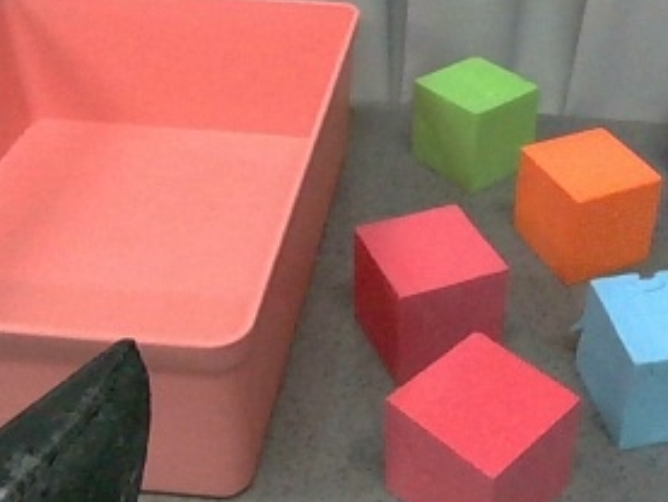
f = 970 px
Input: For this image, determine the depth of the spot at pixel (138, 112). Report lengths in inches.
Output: 27.6
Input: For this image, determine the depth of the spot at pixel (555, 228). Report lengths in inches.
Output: 21.6
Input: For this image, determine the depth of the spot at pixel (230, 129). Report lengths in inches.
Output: 27.4
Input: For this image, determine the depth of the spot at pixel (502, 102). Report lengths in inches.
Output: 24.1
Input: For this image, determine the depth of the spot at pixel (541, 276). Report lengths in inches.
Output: 22.1
